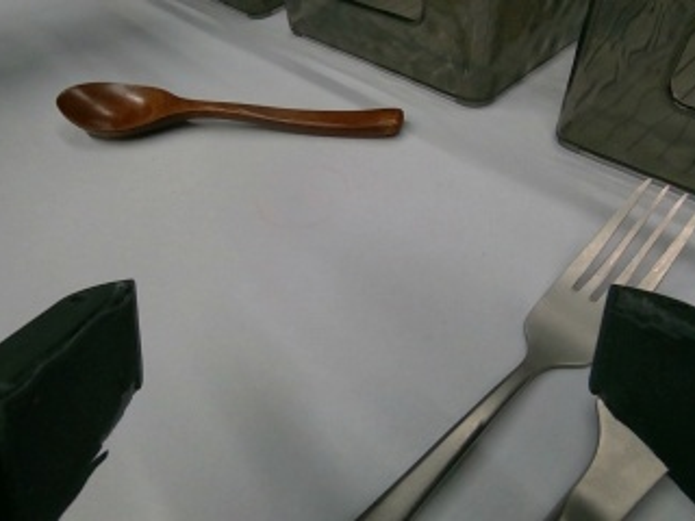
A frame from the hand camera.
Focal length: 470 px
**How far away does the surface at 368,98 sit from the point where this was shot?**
The camera is 23.9 centimetres from the surface at 368,98.

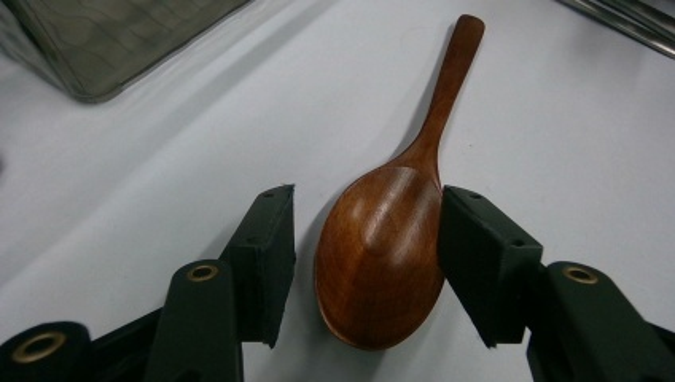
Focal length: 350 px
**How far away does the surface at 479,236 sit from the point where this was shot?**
The camera is 7.5 centimetres from the surface at 479,236.

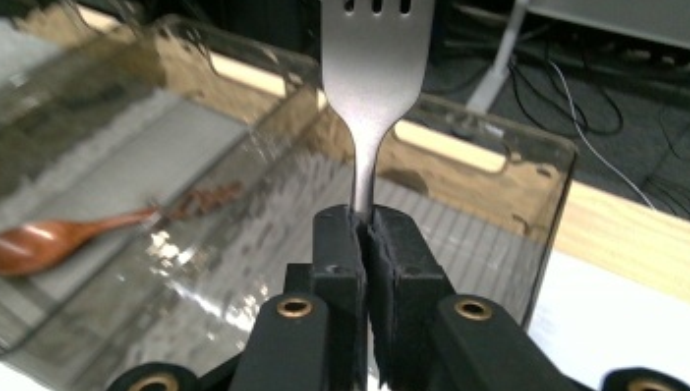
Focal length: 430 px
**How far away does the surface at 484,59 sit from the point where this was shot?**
The camera is 158.1 centimetres from the surface at 484,59.

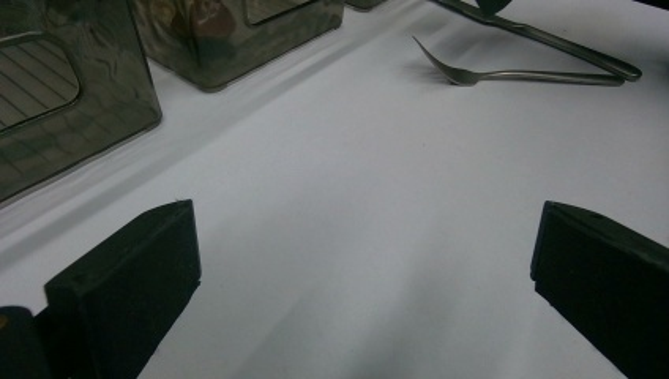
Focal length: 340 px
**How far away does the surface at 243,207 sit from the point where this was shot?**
The camera is 16.4 centimetres from the surface at 243,207.

